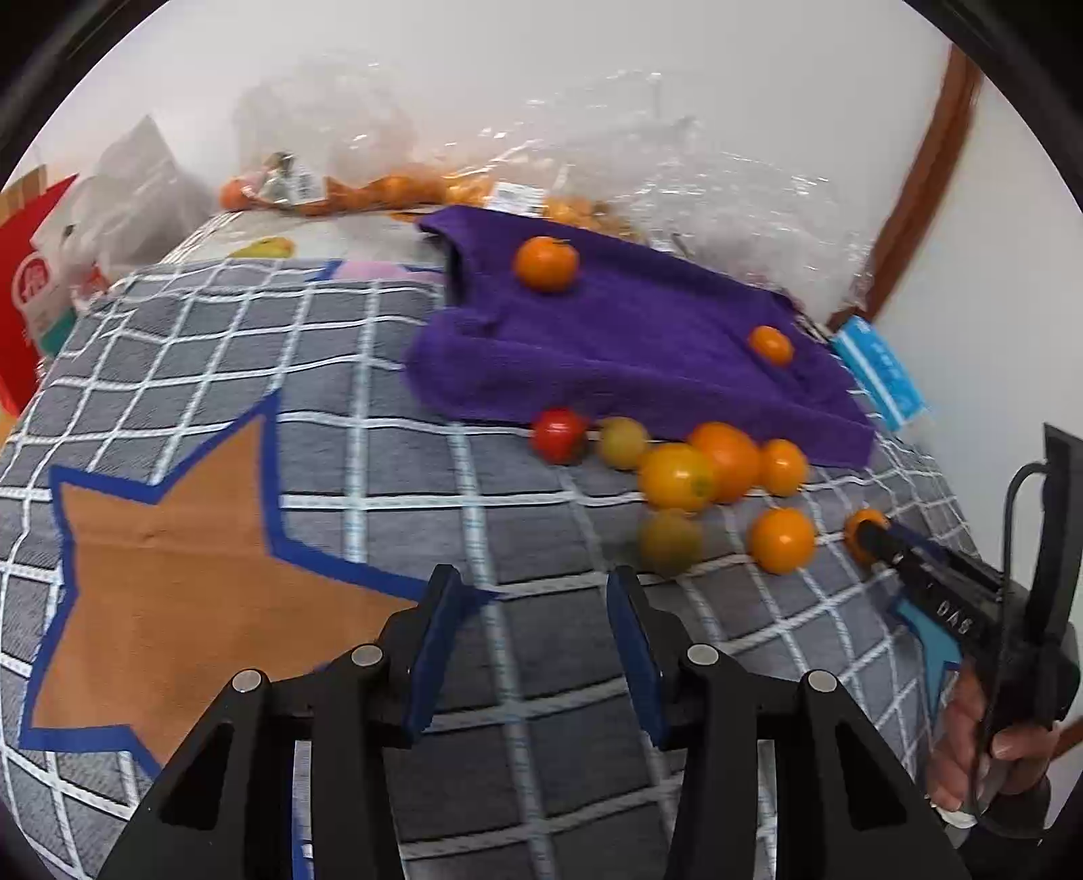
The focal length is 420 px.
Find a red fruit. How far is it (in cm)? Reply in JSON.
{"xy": [558, 432], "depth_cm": 16.8}
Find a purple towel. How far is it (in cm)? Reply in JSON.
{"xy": [648, 334], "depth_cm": 27.3}
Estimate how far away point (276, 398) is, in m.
0.15
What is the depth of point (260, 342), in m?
0.17
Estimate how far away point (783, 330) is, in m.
0.33
